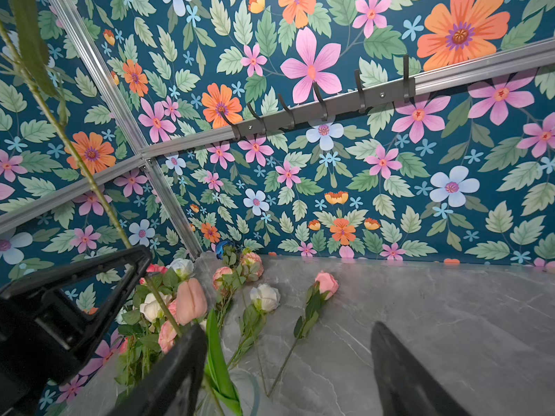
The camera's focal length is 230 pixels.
Give an estimate of the distance between the surface at <339, 286> and the surface at <380, 189>.
A) 4.2 inches B) 9.6 inches C) 6.4 inches
Answer: B
Based on this photo, what's the distance between the surface at <461, 213> and the surface at <262, 268>?
A) 8.0 inches B) 19.6 inches C) 12.5 inches D) 5.1 inches
Answer: B
Work out how much farther the surface at <262, 268> lies from the camera than the surface at <461, 213> does.
A) 4.1 inches B) 8.0 inches
Answer: B
depth from camera for the surface at <380, 189>
A) 10.2 inches B) 20.9 inches C) 5.0 inches
Answer: B
